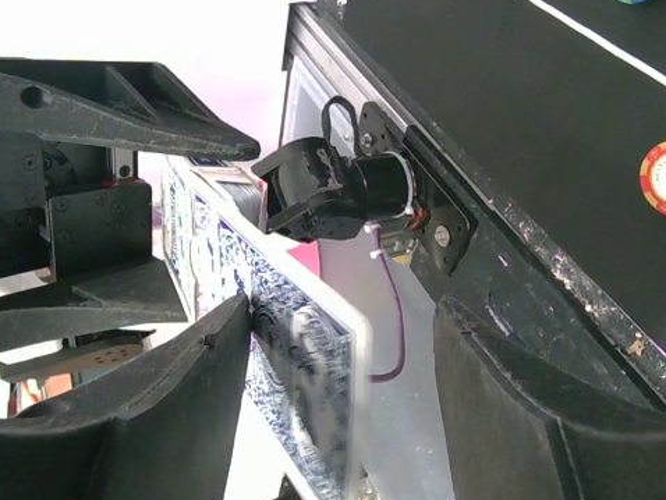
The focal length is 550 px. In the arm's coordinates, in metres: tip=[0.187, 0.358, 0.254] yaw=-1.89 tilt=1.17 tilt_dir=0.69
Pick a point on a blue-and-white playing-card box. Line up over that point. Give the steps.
Blue-and-white playing-card box: pixel (307, 373)
Where the gripper would land: (340, 306)
Gap right in the image ≈ 0.022 m, after correcting for the viewing angle (in raw pixels, the point is left of the landing spot)
Gap up in the image ≈ -0.002 m
Image right, in the arm's axes = (cos(yaw), sin(yaw)) = (cos(-1.89), sin(-1.89)) = (-0.314, -0.949)
Image up, in the arm's axes = (-sin(yaw), cos(yaw)) = (0.949, -0.314)
Move = gap right × image right + gap up × image up = 0.022 × (-0.314, -0.949) + (-0.002) × (0.949, -0.314) = (-0.009, -0.020) m
New position = tip + move = (0.187, 0.358) + (-0.009, -0.020) = (0.178, 0.338) m
Length of the move = √((-0.009)² + (-0.020)²) = 0.022 m
Lined up already (within 0.02 m)? 0.022 ≥ 0.02, so no
